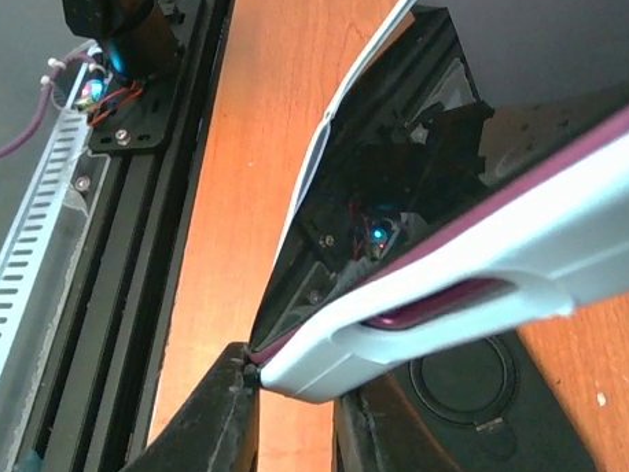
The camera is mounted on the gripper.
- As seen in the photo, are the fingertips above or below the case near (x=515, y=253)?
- Below.
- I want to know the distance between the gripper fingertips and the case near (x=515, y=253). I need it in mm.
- 62 millimetres.
